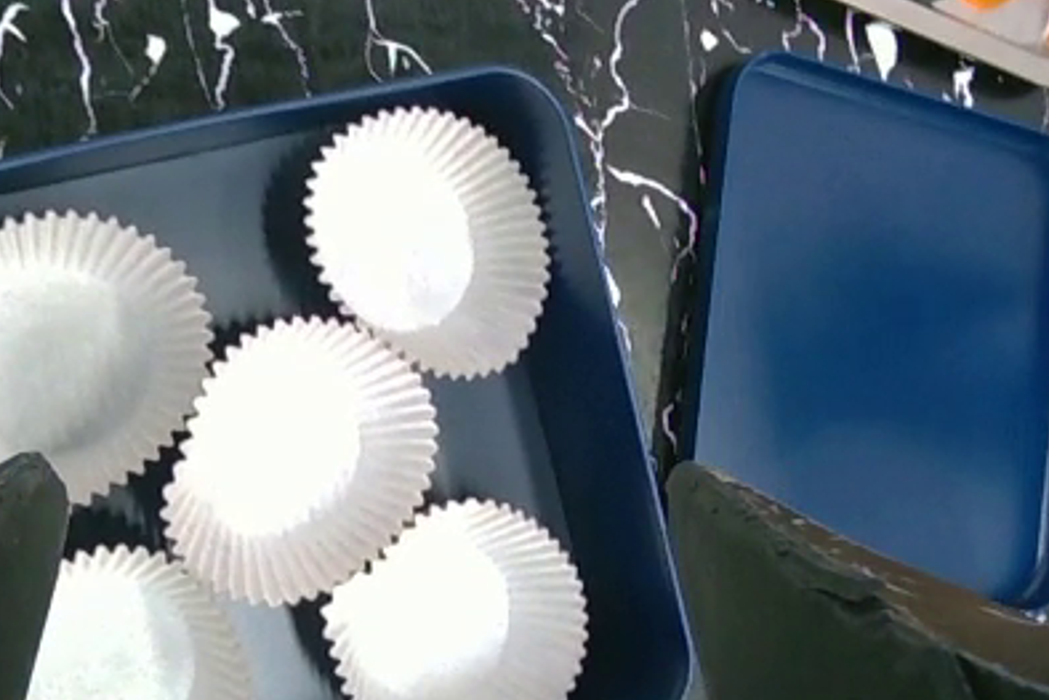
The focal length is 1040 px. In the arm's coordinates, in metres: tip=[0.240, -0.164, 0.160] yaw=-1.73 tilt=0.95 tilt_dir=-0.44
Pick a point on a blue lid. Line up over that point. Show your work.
Blue lid: pixel (903, 240)
Spot straight below the gripper: (199, 432)
Error right in the picture ≈ 0.269 m
Error up in the picture ≈ 0.067 m
Picture right, in the arm's axes = (cos(yaw), sin(yaw)) = (cos(-1.73), sin(-1.73)) = (-0.159, -0.987)
Picture up, in the arm's axes = (-sin(yaw), cos(yaw)) = (0.987, -0.159)
Move = error right * picture right + error up * picture up = 0.269 * (-0.159, -0.987) + 0.067 * (0.987, -0.159) = (0.023, -0.276) m
Goal = tip + move = (0.240, -0.164) + (0.023, -0.276) = (0.263, -0.440) m
Length of the move = sqrt(0.023^2 + (-0.276)^2) = 0.277 m
Lined up before the move (within 0.02 m)? 0.277 >= 0.02, so no
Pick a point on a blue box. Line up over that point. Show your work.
Blue box: pixel (544, 437)
Spot straight below the gripper: (199, 432)
Error right in the picture ≈ 0.113 m
Error up in the picture ≈ -0.004 m
Picture right, in the arm's axes = (cos(yaw), sin(yaw)) = (cos(-1.73), sin(-1.73)) = (-0.159, -0.987)
Picture up, in the arm's axes = (-sin(yaw), cos(yaw)) = (0.987, -0.159)
Move = error right * picture right + error up * picture up = 0.113 * (-0.159, -0.987) + (-0.004) * (0.987, -0.159) = (-0.022, -0.111) m
Goal = tip + move = (0.240, -0.164) + (-0.022, -0.111) = (0.218, -0.275) m
Length of the move = sqrt((-0.022)^2 + (-0.111)^2) = 0.113 m
Lined up before the move (within 0.02 m)? 0.113 >= 0.02, so no
